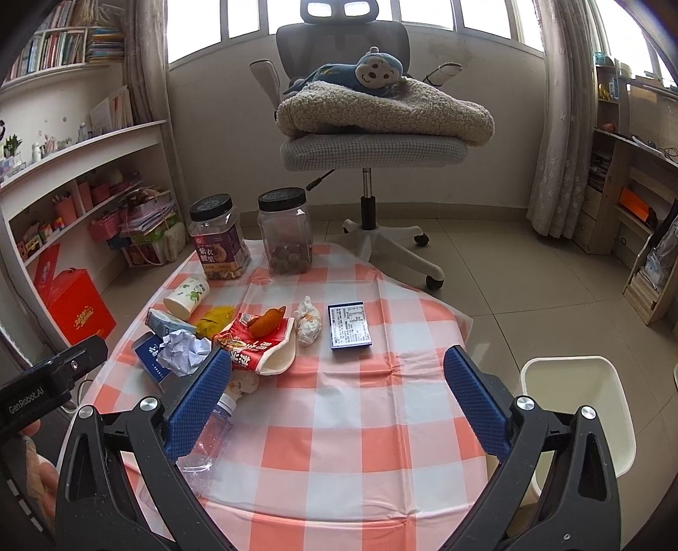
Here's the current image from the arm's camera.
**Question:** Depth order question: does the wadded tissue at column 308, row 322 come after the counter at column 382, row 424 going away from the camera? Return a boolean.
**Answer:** true

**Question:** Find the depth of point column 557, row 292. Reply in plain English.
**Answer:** Close to 774 mm.

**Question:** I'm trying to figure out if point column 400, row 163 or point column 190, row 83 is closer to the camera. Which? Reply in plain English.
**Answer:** Closer: point column 400, row 163

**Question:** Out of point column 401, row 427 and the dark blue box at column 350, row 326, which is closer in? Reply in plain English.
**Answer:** Point column 401, row 427, I think.

